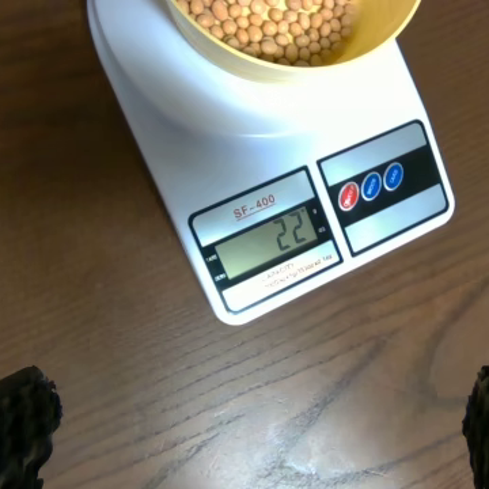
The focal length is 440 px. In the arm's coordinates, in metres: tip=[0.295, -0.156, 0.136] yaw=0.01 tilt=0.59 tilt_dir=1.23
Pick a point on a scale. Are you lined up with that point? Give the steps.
Scale: at (298, 169)
Going straight down, the gripper lands at: (205, 331)
Error right in the image ≈ 0.043 m
Error up in the image ≈ 0.086 m
Image right, in the arm's axes = (cos(yaw), sin(yaw)) = (cos(0.01), sin(0.01)) = (1.000, 0.010)
Image up, in the arm's axes = (-sin(yaw), cos(yaw)) = (-0.010, 1.000)
Move = error right × image right + error up × image up = 0.043 × (1.000, 0.010) + 0.086 × (-0.010, 1.000) = (0.042, 0.086) m
New position = tip + move = (0.295, -0.156) + (0.042, 0.086) = (0.337, -0.070) m
Distance to move = √(0.042² + 0.086²) = 0.096 m
Lined up (within 0.02 m)? 0.096 ≥ 0.02, so no
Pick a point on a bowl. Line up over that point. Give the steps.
Bowl: at (379, 29)
Going straight down, the gripper lands at: (205, 331)
Error right in the image ≈ 0.061 m
Error up in the image ≈ 0.131 m
Image right, in the arm's axes = (cos(yaw), sin(yaw)) = (cos(0.01), sin(0.01)) = (1.000, 0.010)
Image up, in the arm's axes = (-sin(yaw), cos(yaw)) = (-0.010, 1.000)
Move = error right × image right + error up × image up = 0.061 × (1.000, 0.010) + 0.131 × (-0.010, 1.000) = (0.060, 0.132) m
New position = tip + move = (0.295, -0.156) + (0.060, 0.132) = (0.355, -0.024) m
Distance to move = √(0.060² + 0.132²) = 0.145 m
Lined up before moving (within 0.02 m)? 0.145 ≥ 0.02, so no
